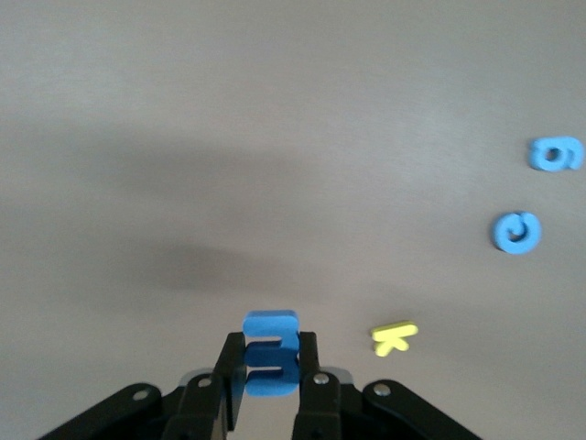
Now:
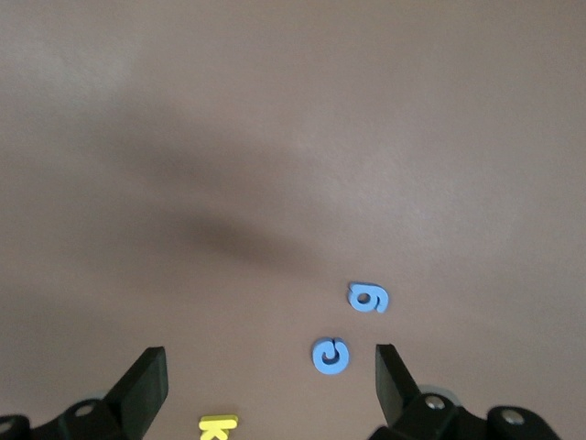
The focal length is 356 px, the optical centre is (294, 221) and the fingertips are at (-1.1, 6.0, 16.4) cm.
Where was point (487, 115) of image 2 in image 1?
out of view
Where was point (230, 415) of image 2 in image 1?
[404, 322]
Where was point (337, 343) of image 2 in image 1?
[524, 216]
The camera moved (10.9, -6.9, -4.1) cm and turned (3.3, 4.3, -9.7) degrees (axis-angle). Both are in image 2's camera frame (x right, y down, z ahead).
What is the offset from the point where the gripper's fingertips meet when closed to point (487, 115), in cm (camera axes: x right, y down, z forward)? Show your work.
In image 1: out of view, so can't triangulate
Depth by eye: about 29.1 cm
Right of the camera: about 16.0 cm
Down from the camera: about -8.8 cm
From the fingertips = (right, down, depth) - fingertips = (16.0, -8.8, 29.1) - (-1.1, 6.0, 16.4) = (17.1, -14.8, 12.7) cm
Between the fingers? no
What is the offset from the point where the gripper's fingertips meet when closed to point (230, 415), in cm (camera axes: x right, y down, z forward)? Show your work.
In image 1: (404, 322)
Lens distortion: small
Corrected for the turn = (404, 322) rotated by (-3.3, -4.3, 9.7) degrees = (357, 357)
Shift in x = 357 - 230 = 127 px
Pixels from centre = 357 - 294 = 63 px
Depth = (focal length * move right - pixels from centre * move ahead) / shift = (356 * 10.9 - 63 * (-4.1)) / 127 = (3880.4 - (-258.3)) / 127 = 4138.7 / 127 = 32.6 cm
Right of the camera: about -6.0 cm
Down from the camera: about 18.0 cm
From the fingertips = (right, down, depth) - fingertips = (-6.0, 18.0, 32.6) - (-1.1, 6.0, 16.4) = (-4.9, 12.0, 16.2) cm
Between the fingers? no
